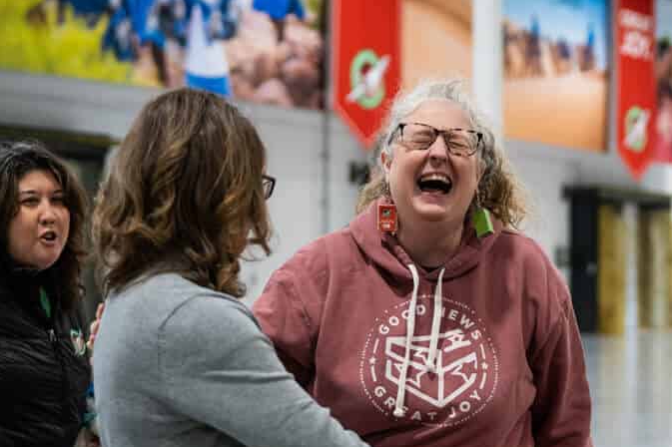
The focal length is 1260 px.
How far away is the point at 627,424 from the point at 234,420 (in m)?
8.61

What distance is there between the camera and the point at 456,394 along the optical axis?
2112 mm

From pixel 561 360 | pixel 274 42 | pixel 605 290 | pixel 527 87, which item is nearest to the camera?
pixel 561 360

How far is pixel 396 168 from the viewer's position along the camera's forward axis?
225 cm

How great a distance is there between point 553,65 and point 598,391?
256 inches

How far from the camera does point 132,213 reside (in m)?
1.78

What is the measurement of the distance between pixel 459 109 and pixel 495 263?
0.29 m

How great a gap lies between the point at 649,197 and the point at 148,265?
915 inches

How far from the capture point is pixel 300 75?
14432mm

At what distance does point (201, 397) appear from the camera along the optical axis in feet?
5.43

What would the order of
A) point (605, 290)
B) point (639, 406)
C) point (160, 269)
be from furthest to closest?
point (605, 290) > point (639, 406) > point (160, 269)

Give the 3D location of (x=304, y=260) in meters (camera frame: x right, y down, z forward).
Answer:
(-0.06, 0.07, 2.25)

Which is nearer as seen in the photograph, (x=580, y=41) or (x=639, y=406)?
(x=639, y=406)

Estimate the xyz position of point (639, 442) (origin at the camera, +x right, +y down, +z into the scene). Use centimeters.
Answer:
(216, 156, 876)

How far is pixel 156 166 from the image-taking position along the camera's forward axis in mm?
1766

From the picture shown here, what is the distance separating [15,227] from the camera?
2.62m

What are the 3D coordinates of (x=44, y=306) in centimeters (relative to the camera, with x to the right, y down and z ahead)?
(-61, 18, 270)

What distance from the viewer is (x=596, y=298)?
22.4 m

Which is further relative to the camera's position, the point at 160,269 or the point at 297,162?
the point at 297,162

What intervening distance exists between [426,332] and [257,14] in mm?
12028

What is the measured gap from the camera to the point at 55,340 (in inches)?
105

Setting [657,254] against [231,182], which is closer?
[231,182]

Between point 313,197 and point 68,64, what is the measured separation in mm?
4935
